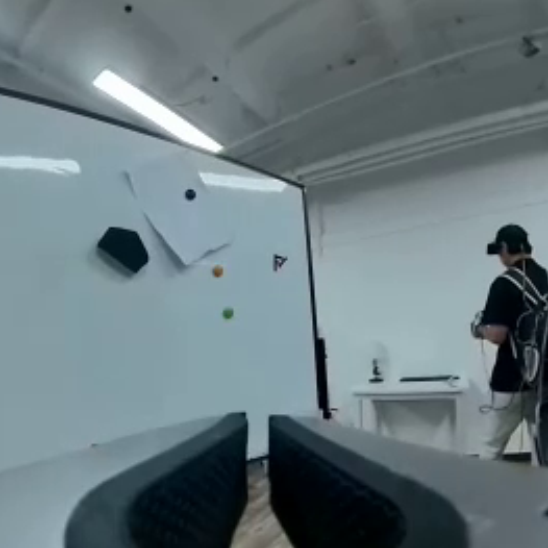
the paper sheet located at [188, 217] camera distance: 85.2 cm
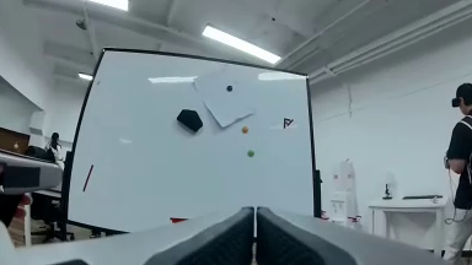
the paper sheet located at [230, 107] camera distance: 92.9 cm
